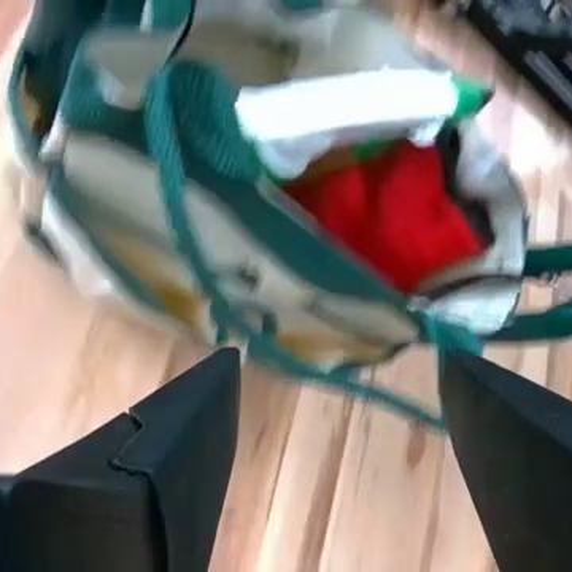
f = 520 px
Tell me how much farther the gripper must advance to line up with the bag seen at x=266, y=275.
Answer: approx. 83mm
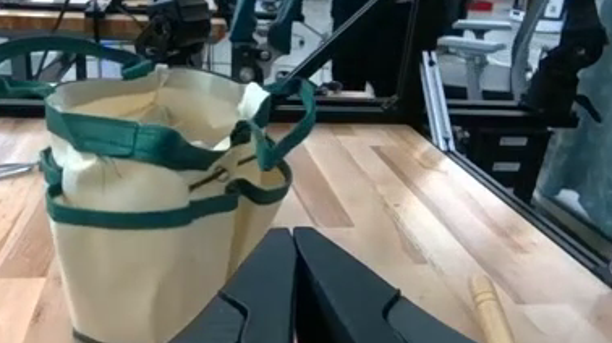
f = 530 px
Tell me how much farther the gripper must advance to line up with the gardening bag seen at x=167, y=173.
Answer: approx. 152mm
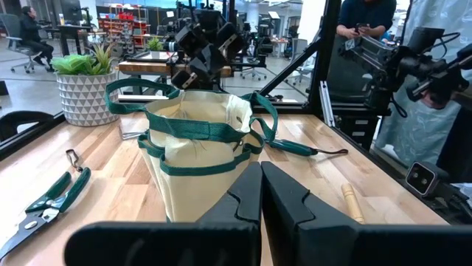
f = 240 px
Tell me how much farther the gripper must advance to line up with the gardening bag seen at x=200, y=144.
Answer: approx. 71mm
